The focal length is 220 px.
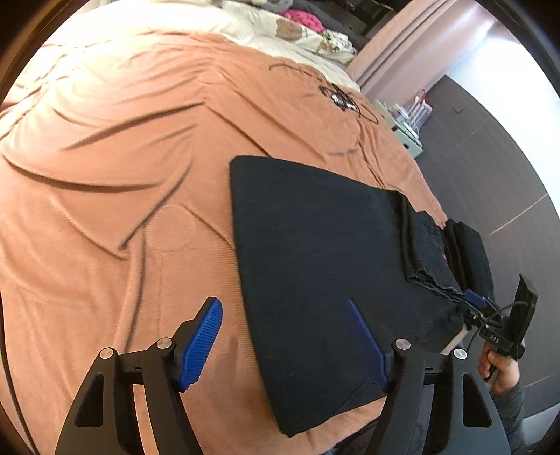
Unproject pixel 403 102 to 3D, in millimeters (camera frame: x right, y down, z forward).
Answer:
(926, -1058, 1167)

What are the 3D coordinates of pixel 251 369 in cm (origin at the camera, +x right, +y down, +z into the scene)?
(-2.6, 10.8, 15.9)

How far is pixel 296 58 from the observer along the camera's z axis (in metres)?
0.675

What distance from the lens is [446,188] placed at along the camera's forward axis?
118.5cm

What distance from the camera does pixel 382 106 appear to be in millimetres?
1129

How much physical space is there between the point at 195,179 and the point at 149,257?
101 mm

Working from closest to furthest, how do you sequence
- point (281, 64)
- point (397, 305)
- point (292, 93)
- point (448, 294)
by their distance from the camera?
point (397, 305) → point (448, 294) → point (292, 93) → point (281, 64)

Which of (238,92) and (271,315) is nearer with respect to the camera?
(271,315)

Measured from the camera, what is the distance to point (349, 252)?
248 mm

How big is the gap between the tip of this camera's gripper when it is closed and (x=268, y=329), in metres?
0.056

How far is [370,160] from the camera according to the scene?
0.478 metres

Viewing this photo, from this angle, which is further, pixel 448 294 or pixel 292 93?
pixel 292 93

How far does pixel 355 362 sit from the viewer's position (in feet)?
0.602

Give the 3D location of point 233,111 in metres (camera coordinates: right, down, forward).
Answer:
(-0.077, -0.213, 0.296)

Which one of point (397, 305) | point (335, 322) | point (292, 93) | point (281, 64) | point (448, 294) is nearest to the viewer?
point (335, 322)

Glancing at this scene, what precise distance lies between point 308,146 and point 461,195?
56.20 inches

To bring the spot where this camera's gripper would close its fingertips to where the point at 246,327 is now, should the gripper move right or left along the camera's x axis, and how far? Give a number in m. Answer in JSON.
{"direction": "left", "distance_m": 0.030}

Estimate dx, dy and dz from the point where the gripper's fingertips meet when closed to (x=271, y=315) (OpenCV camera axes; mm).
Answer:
(-8, 28, 46)

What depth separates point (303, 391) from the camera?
15.3 cm

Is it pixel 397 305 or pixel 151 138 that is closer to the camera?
pixel 151 138

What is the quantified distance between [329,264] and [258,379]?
13.9 centimetres

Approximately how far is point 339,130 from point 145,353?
511 mm

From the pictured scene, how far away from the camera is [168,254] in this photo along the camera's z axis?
16.9 centimetres

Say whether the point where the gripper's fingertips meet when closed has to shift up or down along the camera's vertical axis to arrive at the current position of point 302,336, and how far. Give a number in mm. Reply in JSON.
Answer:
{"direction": "down", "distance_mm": 50}

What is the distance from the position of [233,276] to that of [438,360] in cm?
17.2

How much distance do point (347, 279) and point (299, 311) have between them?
7.2 centimetres

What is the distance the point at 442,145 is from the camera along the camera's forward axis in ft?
3.732
